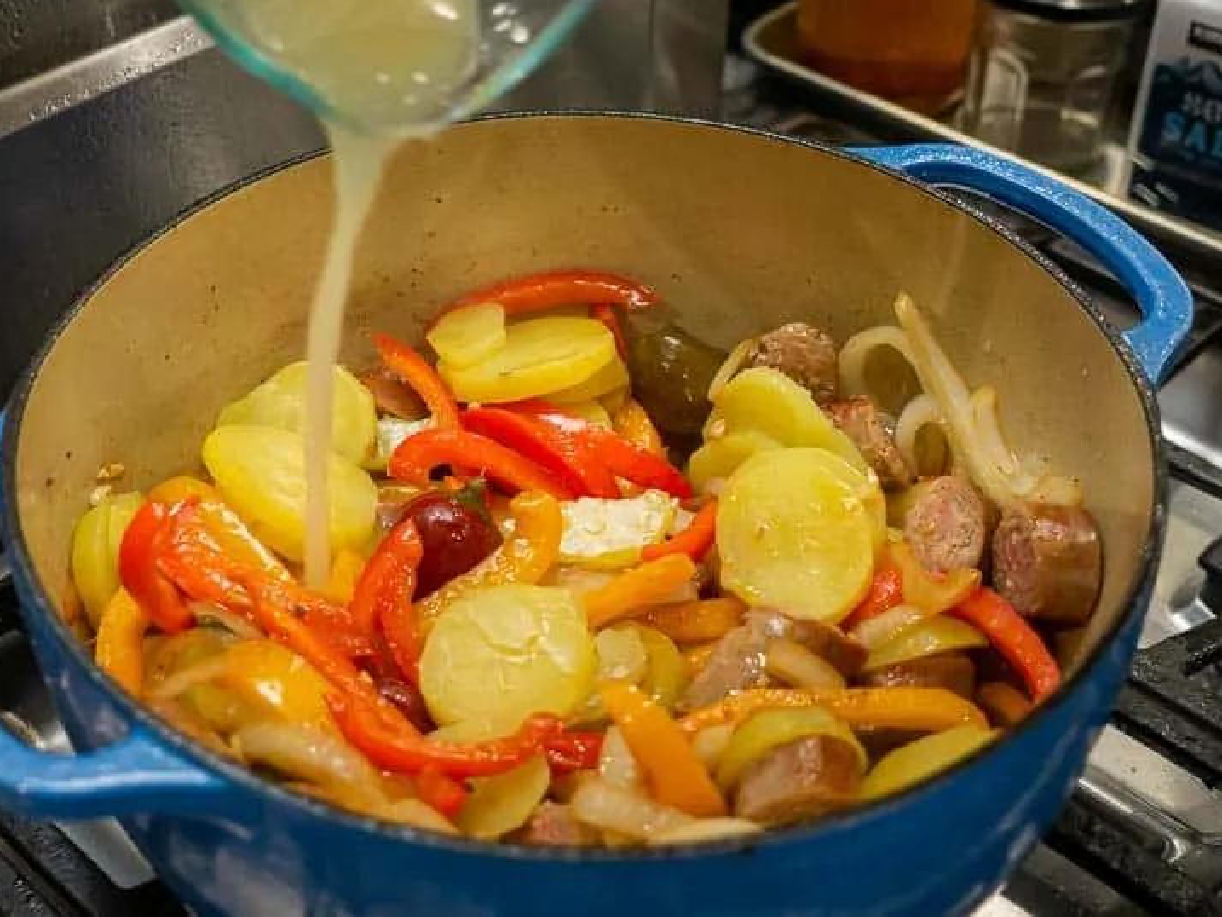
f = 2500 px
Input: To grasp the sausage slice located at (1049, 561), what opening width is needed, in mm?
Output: Around 28 millimeters, I'd say.
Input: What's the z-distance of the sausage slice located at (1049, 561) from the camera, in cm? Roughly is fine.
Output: Roughly 60 centimeters.
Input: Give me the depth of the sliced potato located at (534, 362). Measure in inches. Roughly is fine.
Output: I'd say 27 inches.
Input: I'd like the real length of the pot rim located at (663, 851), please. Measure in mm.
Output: Somewhere around 234 millimeters.
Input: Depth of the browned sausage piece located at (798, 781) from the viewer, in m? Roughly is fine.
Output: Depth: 0.54 meters.
